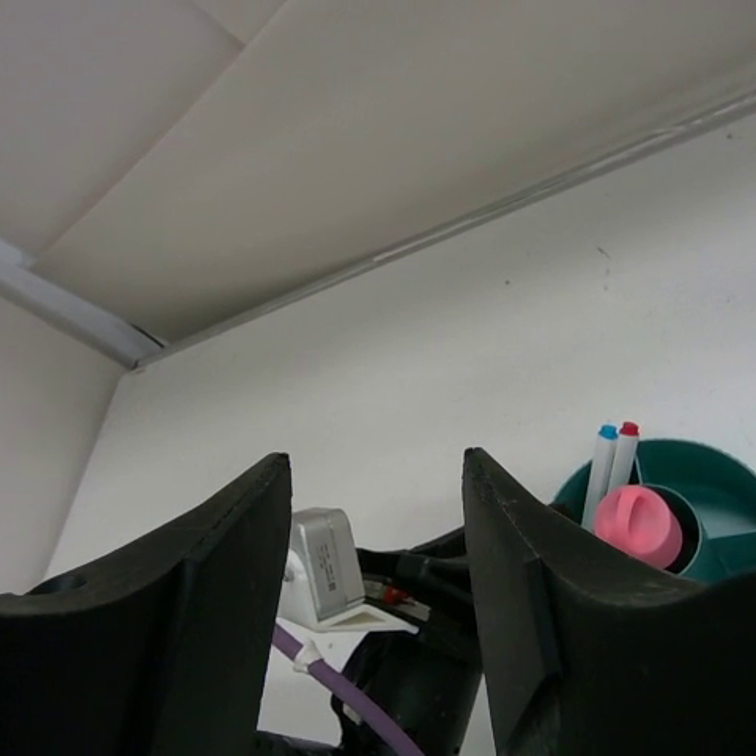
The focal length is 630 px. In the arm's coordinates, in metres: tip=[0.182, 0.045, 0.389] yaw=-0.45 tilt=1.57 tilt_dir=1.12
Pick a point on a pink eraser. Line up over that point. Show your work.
Pink eraser: pixel (635, 520)
Spot straight below the gripper: (702, 734)
Error right in the image: about 0.020 m, ignoring height (the point only appears left of the landing spot because of the viewpoint)
Error up in the image: about 0.075 m
Image right, in the arm's axes = (cos(yaw), sin(yaw)) = (cos(-0.45), sin(-0.45)) = (0.900, -0.435)
Image up, in the arm's axes = (-sin(yaw), cos(yaw)) = (0.435, 0.900)
Move = error right * image right + error up * image up = 0.020 * (0.900, -0.435) + 0.075 * (0.435, 0.900) = (0.051, 0.059) m
New position = tip + move = (0.182, 0.045) + (0.051, 0.059) = (0.233, 0.104) m
Distance to move = sqrt(0.051^2 + 0.059^2) = 0.078 m
Already lined up (within 0.02 m)? 0.078 >= 0.02, so no
